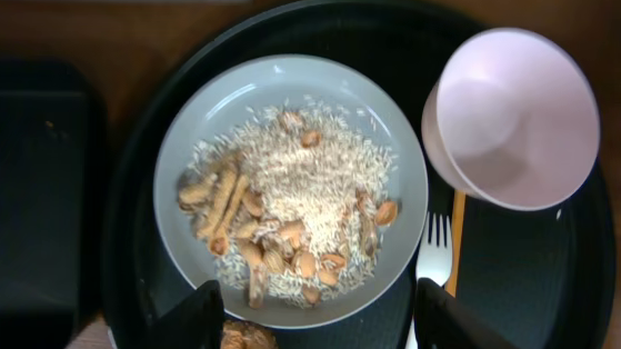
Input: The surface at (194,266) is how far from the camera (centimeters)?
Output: 24.6 cm
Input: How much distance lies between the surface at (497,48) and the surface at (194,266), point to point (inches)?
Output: 10.1 in
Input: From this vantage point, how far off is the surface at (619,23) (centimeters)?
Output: 30.3 cm
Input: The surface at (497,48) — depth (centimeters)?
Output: 24.5 cm
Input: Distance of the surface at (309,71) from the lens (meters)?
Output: 0.265 m
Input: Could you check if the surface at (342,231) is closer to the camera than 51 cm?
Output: yes
